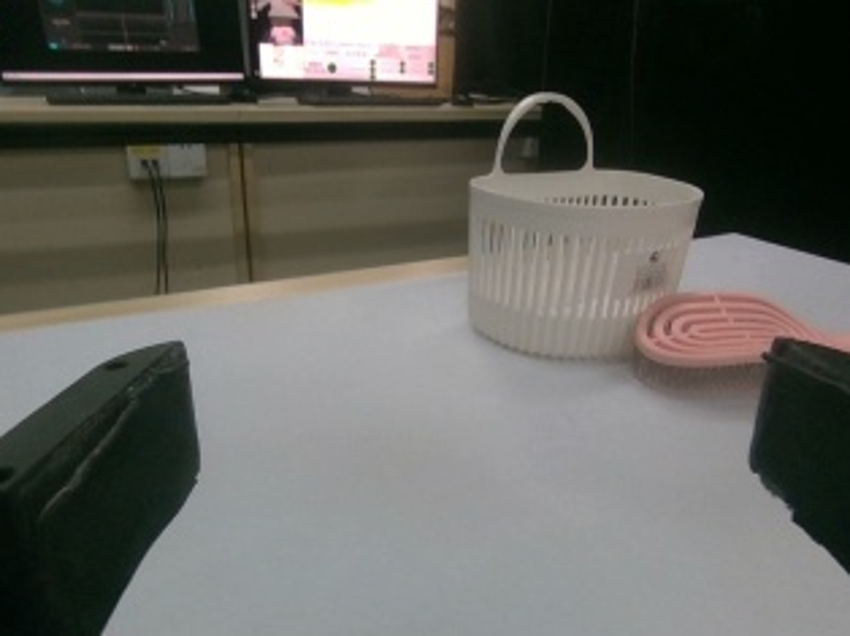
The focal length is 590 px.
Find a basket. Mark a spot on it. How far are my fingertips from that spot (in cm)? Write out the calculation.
Where the fingertips would meet: at (464, 363), depth ≈ 11.4 cm
Basket: at (580, 234), depth ≈ 34.5 cm
Forward = object depth - fingertip depth = 34.5 - 11.4 = 23.1 cm
Right of the fingertips ≈ 8.8 cm
Down from the fingertips ≈ -6.1 cm
Distance = √(forward² + right² + down²) = √(23.1² + 8.8² + (-6.1)²) = 25.5 cm
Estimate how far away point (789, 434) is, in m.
0.08
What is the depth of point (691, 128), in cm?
112.2
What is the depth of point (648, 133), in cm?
124.8
